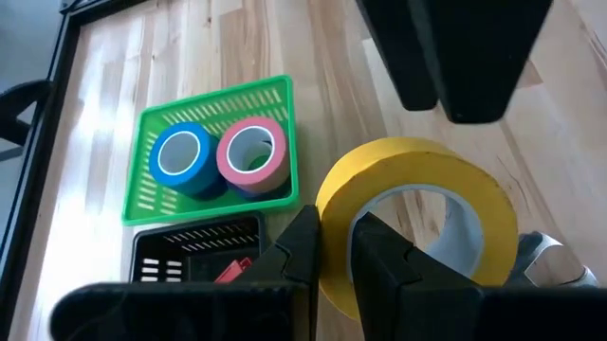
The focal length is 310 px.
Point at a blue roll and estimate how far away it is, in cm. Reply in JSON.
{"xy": [184, 170], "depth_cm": 25.6}
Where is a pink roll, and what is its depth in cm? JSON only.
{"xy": [253, 138], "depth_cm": 26.6}
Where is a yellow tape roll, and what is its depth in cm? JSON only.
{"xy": [393, 162], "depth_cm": 8.5}
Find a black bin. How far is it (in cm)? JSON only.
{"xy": [184, 252], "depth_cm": 27.4}
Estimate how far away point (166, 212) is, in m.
0.285
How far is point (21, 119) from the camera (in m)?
0.414
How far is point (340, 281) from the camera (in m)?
0.095
